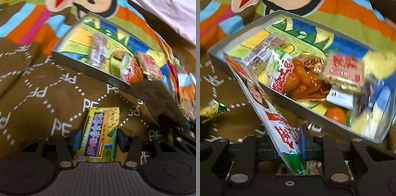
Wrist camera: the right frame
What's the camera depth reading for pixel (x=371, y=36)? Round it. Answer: 41 centimetres
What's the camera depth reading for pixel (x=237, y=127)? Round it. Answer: 22 centimetres
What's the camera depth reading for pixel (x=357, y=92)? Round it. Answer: 26 centimetres
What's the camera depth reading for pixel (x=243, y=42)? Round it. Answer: 38 centimetres
